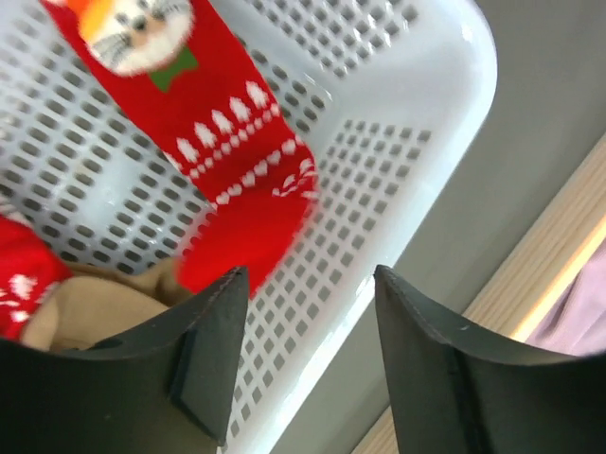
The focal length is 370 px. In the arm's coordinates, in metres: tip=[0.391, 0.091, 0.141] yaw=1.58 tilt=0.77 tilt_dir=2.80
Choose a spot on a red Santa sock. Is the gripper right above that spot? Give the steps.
Red Santa sock: pixel (206, 108)
Going straight down, the gripper lands at: (276, 245)
Offset right in the image ≈ -0.033 m
Offset up in the image ≈ 0.078 m
Image right, in the arm's axes = (cos(yaw), sin(yaw)) = (cos(1.58), sin(1.58)) = (-0.009, 1.000)
Image up, in the arm's axes = (-sin(yaw), cos(yaw)) = (-1.000, -0.009)
Move = offset right × image right + offset up × image up = -0.033 × (-0.009, 1.000) + 0.078 × (-1.000, -0.009) = (-0.078, -0.034) m
Target = tip + move = (0.391, 0.091) + (-0.078, -0.034) = (0.313, 0.057) m
Distance to move = √((-0.078)² + (-0.034)²) = 0.085 m
Lined up (within 0.02 m)? 0.085 ≥ 0.02, so no
